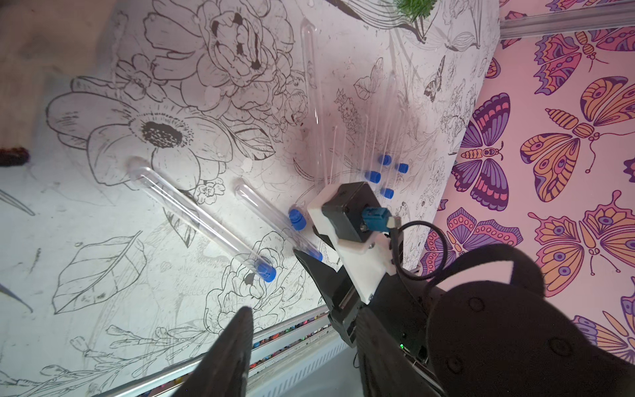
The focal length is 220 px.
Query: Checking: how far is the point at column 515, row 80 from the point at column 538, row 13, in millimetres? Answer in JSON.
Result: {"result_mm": 149}
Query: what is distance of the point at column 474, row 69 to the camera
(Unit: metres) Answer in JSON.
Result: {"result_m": 0.575}
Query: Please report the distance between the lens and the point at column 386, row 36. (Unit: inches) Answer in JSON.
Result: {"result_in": 11.1}
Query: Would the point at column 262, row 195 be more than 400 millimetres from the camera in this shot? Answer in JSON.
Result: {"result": false}
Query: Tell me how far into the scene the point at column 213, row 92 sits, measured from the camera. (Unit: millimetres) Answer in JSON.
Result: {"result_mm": 161}
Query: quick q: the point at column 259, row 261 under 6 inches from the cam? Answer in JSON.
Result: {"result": false}
